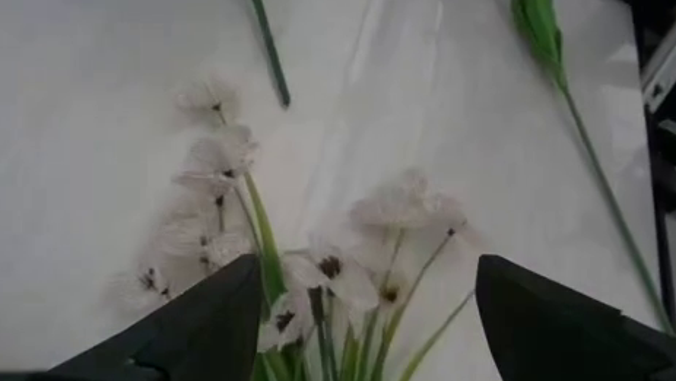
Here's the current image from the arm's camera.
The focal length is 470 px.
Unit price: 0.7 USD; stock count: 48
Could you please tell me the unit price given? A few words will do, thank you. 0.7 USD
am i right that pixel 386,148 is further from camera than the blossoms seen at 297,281 yep
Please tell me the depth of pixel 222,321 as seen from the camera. 8 centimetres
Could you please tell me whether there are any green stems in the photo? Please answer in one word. Yes
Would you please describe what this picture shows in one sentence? Pale, white flowers with dark centres and green stems lie on a white surface, with more green stems nearby and two dark gripper fingers at the bottom of the view.
